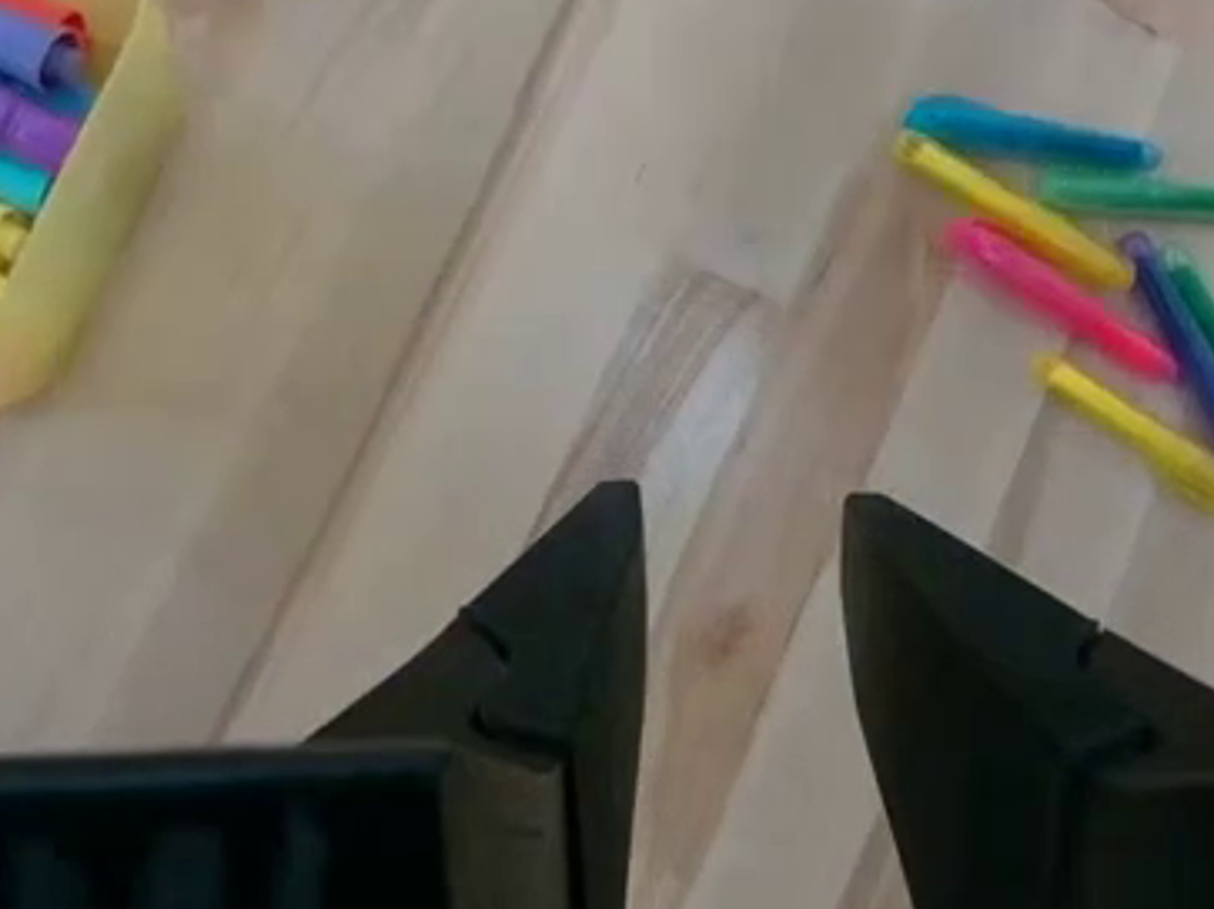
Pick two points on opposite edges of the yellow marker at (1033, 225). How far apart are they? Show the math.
Real size ≈ 8.8 cm
Opposite edges: (897, 140), (1129, 285)
Apparent size = √((1129 - 897)² + (285 - 140)²) = 274 px
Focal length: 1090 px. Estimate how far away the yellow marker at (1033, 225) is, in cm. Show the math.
Depth = focal length · real size / apparent size = 1090 · 8.8 / 274 = 35.0 cm
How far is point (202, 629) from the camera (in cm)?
30.3
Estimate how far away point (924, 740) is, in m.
0.08
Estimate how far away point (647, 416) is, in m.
0.33
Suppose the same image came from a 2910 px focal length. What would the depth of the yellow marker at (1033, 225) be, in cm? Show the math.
Depth = focal length · real size / apparent size = 2910 · 8.8 / 274 = 93.5 cm
